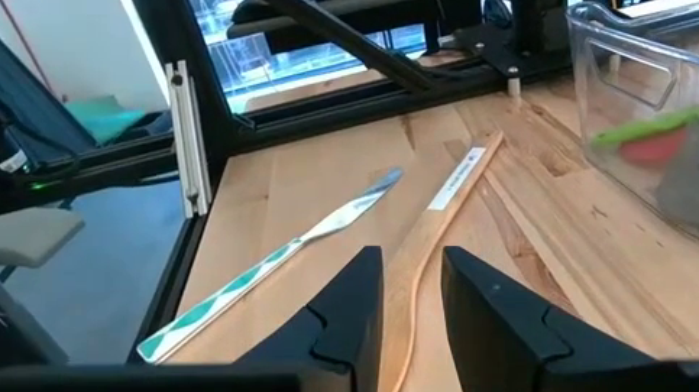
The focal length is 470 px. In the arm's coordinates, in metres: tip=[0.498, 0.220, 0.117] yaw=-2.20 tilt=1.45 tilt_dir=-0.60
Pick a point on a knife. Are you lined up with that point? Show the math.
Knife: pixel (274, 262)
Going straight down, the gripper lands: below the image
Offset right in the image ≈ -0.107 m
Offset up in the image ≈ 0.166 m
Image right, in the arm's axes = (cos(yaw), sin(yaw)) = (cos(-2.20), sin(-2.20)) = (-0.589, -0.808)
Image up, in the arm's axes = (-sin(yaw), cos(yaw)) = (0.808, -0.589)
Move = offset right · image right + offset up · image up = -0.107 · (-0.589, -0.808) + 0.166 · (0.808, -0.589) = (0.197, -0.011) m
New position = tip + move = (0.498, 0.220) + (0.197, -0.011) = (0.695, 0.209) m
Length of the move = √(0.197² + (-0.011)²) = 0.197 m
Lined up (within 0.02 m)? 0.197 ≥ 0.02, so no
